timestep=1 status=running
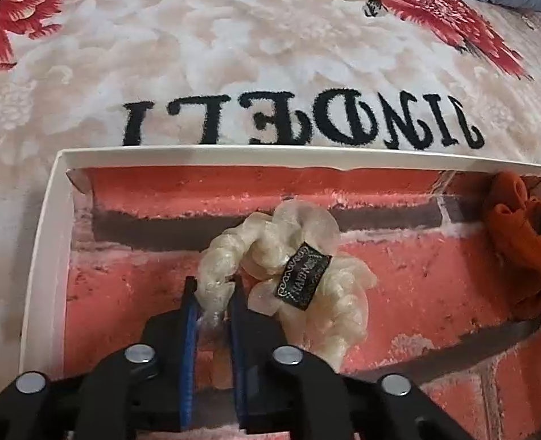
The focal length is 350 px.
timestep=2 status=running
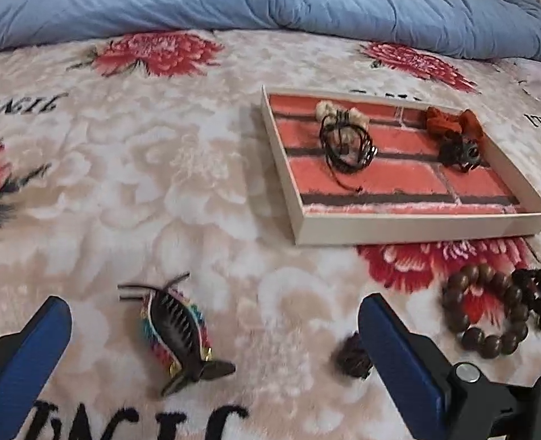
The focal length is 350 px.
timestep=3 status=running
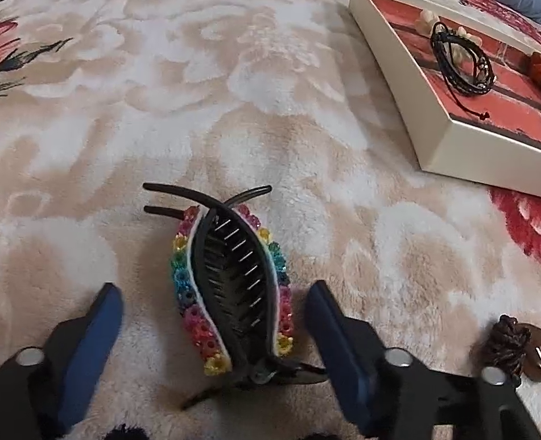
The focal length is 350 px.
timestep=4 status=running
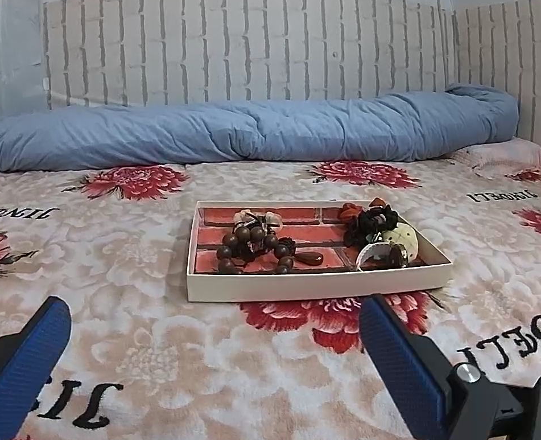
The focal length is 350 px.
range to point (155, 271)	16.8 in.
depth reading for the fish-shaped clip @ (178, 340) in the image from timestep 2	7.9 in.
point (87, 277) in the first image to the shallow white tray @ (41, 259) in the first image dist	1.1 in.
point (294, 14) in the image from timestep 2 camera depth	28.3 in.
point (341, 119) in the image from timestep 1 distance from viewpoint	8.5 in.
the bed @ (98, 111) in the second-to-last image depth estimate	6.7 in.
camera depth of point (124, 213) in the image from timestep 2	11.3 in.
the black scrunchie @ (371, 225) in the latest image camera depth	19.1 in.
